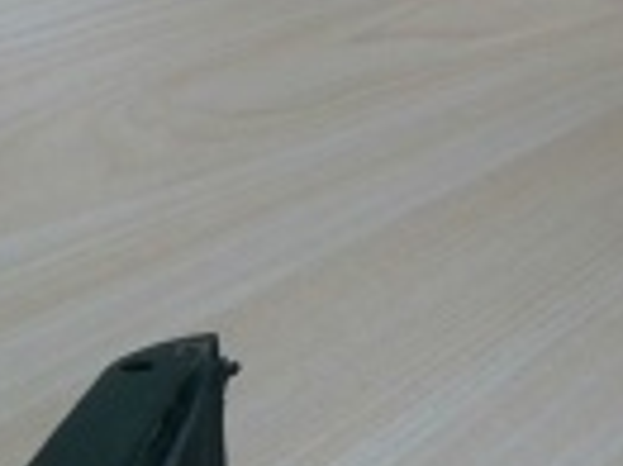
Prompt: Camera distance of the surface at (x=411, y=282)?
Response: Its depth is about 240 mm.

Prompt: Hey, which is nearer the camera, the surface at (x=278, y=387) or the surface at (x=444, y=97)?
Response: It's the surface at (x=278, y=387).

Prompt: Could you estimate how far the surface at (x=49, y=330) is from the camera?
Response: 217 mm or so.

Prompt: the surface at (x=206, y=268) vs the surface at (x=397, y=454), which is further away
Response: The surface at (x=206, y=268) is farther.

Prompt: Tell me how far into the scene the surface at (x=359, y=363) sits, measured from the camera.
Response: It's 218 mm away.

